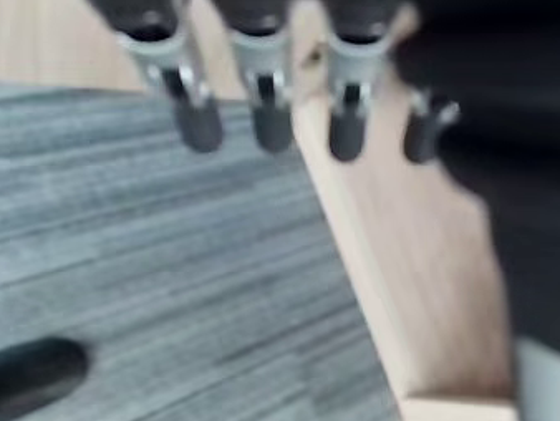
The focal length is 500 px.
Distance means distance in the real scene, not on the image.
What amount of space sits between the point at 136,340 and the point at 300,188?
0.284 metres

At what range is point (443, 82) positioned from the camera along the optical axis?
2.10 inches

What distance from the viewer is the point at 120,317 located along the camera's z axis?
22.07 inches

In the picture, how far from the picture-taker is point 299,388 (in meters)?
0.611

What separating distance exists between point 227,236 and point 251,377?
0.174m

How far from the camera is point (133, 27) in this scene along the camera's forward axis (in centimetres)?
11.1

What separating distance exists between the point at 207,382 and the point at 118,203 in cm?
22.7

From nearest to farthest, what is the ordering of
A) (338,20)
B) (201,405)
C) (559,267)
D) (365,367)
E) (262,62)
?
(559,267) < (338,20) < (262,62) < (201,405) < (365,367)

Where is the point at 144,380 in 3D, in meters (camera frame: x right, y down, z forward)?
(-0.147, 0.185, 0.552)

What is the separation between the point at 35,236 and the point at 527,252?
57.6 centimetres

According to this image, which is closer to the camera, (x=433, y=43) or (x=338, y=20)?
(x=433, y=43)

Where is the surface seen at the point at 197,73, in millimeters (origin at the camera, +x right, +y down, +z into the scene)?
(-21, -36, 141)

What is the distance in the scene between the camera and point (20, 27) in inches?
17.61

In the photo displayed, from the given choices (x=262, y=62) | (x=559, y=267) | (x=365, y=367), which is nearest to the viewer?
(x=559, y=267)

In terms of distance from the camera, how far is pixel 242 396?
584 millimetres

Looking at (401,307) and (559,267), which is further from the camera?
(401,307)

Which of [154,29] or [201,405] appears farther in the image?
[201,405]

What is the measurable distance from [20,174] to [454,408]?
53.5 centimetres

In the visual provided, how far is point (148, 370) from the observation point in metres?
0.555

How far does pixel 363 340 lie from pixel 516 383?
0.633m

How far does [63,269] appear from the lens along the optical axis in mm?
555

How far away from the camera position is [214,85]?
1.934 ft

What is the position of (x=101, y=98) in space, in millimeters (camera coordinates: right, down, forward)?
(-202, -127, 619)
